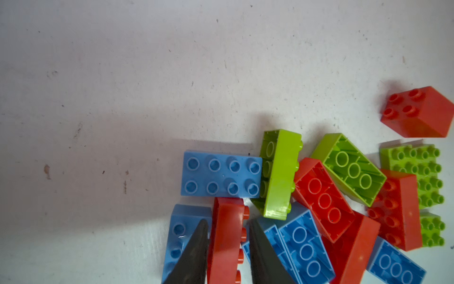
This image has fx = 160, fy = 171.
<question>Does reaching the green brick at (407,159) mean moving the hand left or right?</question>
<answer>Right</answer>
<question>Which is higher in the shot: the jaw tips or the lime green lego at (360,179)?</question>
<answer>The lime green lego at (360,179)</answer>
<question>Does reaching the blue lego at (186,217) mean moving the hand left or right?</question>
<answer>Left</answer>
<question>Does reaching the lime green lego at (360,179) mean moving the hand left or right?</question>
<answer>Right</answer>
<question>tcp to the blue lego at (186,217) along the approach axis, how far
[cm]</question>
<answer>2.1 cm</answer>
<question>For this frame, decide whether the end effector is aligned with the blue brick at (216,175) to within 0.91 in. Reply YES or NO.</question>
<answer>YES</answer>
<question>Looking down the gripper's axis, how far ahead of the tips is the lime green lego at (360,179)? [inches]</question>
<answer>2.0 in</answer>
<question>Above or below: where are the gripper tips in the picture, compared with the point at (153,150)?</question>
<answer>Below</answer>
